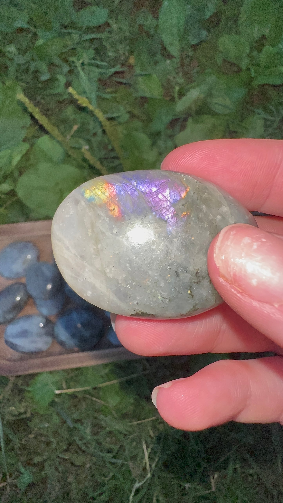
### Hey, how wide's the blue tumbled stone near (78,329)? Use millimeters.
27 millimeters

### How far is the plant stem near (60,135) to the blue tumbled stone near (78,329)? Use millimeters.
107 millimeters

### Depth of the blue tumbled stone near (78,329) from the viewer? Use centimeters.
26.2 centimeters

